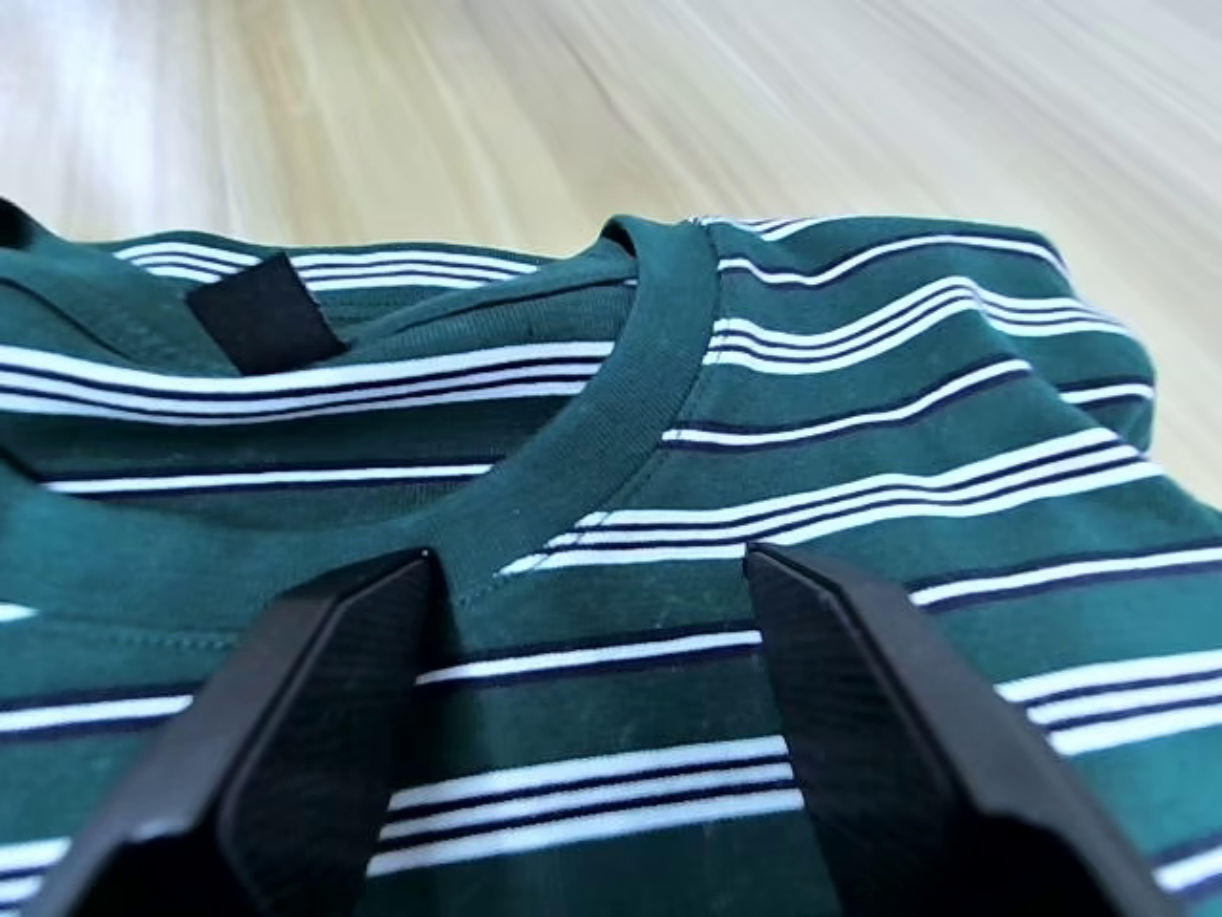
- For someone facing the camera, would it be right to tell them the small black tag @ (x=268, y=308) is on their right compared to the round collar?
- Yes.
- If the camera pans steadily, which direction, left or right, keeps the small black tag @ (x=268, y=308) in view the longest?
- Left.
